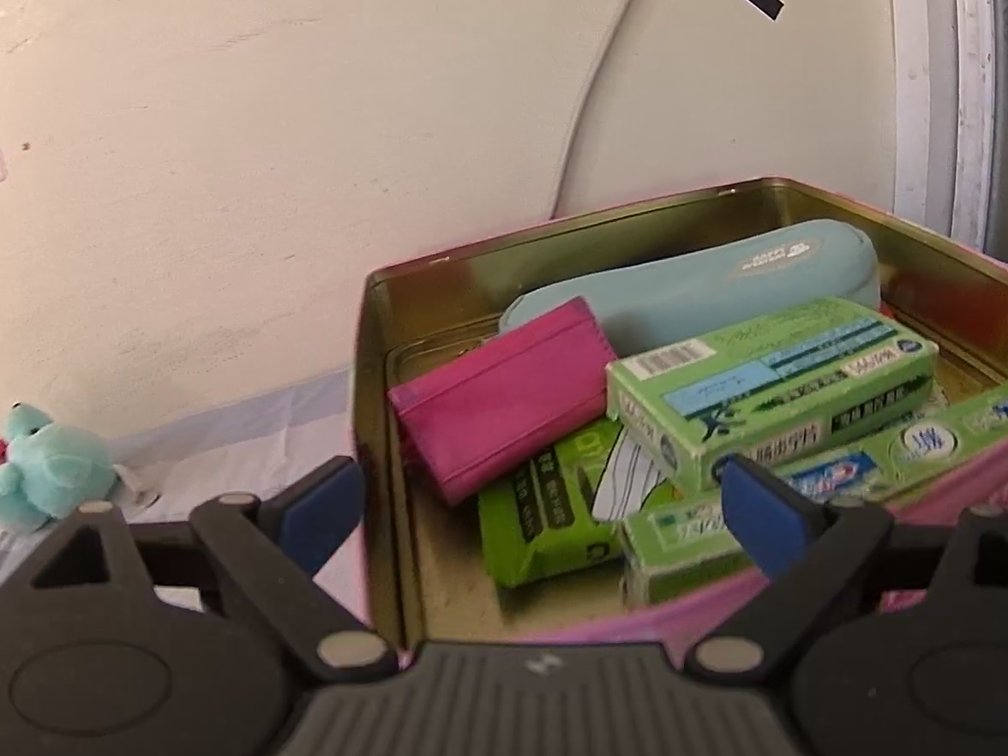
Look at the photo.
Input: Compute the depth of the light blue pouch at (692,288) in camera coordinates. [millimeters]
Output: 314 mm
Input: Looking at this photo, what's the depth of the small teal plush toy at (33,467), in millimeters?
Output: 251 mm
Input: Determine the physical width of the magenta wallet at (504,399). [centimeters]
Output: 4.9 cm
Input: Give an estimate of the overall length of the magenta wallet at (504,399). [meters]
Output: 0.095 m
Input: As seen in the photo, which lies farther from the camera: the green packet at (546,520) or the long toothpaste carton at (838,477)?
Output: The green packet
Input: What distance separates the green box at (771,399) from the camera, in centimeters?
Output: 21.2 cm
